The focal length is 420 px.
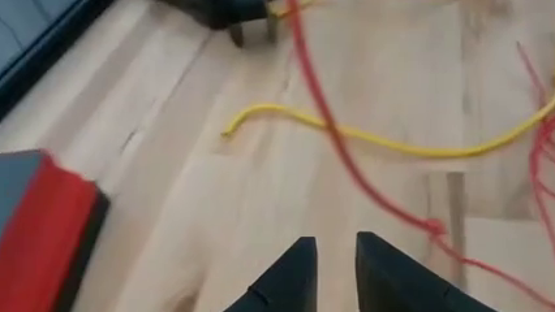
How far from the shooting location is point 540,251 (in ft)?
0.654

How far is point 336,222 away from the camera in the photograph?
232 mm

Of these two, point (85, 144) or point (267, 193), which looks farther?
point (85, 144)

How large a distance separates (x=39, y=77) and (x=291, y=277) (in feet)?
1.298

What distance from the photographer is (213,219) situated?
251mm

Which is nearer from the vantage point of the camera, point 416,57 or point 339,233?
point 339,233

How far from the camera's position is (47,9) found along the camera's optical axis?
7.498ft

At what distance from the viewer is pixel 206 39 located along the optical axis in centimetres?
39.1

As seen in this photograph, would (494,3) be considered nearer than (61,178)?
No

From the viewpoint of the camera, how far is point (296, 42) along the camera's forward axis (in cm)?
36.2

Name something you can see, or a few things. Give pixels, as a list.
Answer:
- red cord (318, 98)
- yellow cord (438, 151)

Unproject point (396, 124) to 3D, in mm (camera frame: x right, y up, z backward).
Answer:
(79, 21, -276)

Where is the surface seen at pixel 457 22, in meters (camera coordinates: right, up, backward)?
(0.146, 0.108, -0.341)

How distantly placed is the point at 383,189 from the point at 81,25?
359 mm

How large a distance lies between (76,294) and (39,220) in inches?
1.79

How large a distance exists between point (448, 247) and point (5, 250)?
0.708 feet

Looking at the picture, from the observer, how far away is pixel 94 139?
0.322 meters

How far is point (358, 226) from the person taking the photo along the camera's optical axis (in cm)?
22.8
